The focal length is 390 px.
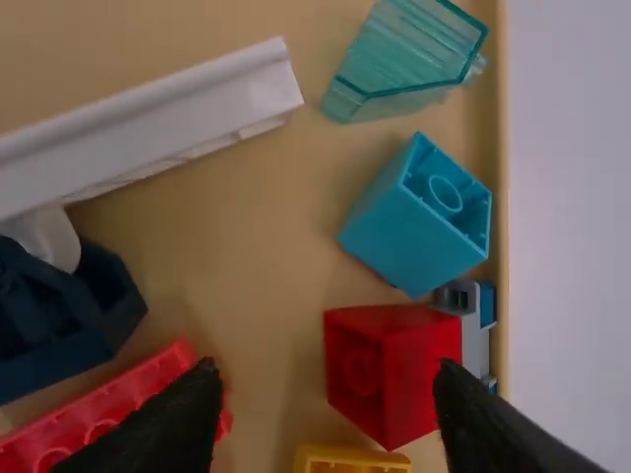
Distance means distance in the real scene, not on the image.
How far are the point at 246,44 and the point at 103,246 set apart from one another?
0.078m

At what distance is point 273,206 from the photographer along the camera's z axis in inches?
4.92

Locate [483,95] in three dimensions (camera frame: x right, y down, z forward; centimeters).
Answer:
(5.3, -4.9, 12.8)

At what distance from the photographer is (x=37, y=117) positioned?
115 mm

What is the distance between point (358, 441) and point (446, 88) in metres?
0.119

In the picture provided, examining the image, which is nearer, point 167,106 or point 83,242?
point 167,106

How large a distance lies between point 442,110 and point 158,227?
0.330ft

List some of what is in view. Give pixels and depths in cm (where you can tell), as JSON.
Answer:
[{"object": "yellow block", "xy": [350, 461]}, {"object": "red brick", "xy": [109, 415], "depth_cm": 11.3}, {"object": "teal block", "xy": [419, 222], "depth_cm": 10.2}, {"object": "red block", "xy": [399, 360], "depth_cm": 10.4}]

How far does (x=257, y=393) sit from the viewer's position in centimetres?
13.0

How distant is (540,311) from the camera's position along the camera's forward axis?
0.464 feet

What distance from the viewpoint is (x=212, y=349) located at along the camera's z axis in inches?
5.00

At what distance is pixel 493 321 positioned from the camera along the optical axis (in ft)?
0.414

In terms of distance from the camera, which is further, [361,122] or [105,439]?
[361,122]

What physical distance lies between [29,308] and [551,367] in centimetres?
16.7

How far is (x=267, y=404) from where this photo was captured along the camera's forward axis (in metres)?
0.131

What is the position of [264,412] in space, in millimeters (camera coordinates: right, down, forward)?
(-20, 59, 131)

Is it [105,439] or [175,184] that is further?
[175,184]

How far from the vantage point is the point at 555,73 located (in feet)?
0.440
